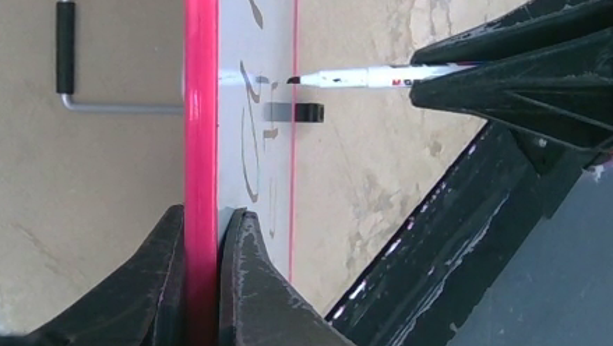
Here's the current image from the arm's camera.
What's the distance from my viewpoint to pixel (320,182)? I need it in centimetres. Close to 44.9 centimetres.
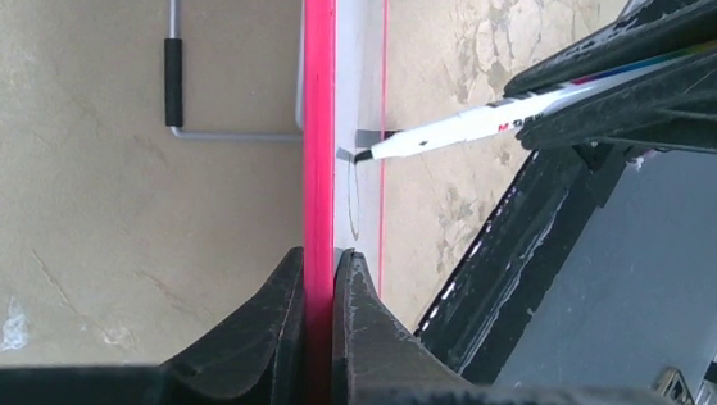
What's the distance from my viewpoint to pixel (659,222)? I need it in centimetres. Close to 68.9 centimetres.
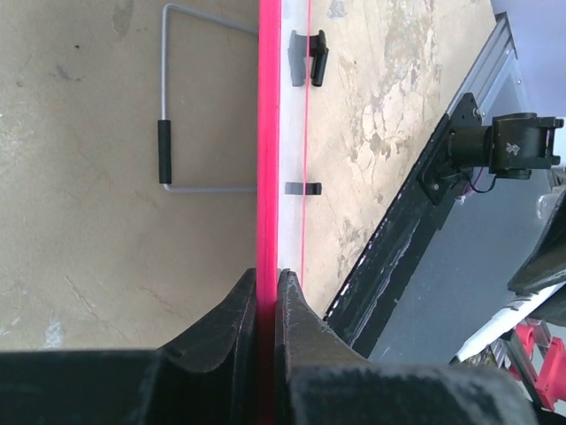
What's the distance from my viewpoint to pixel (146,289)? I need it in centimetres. Close to 32.8 centimetres.
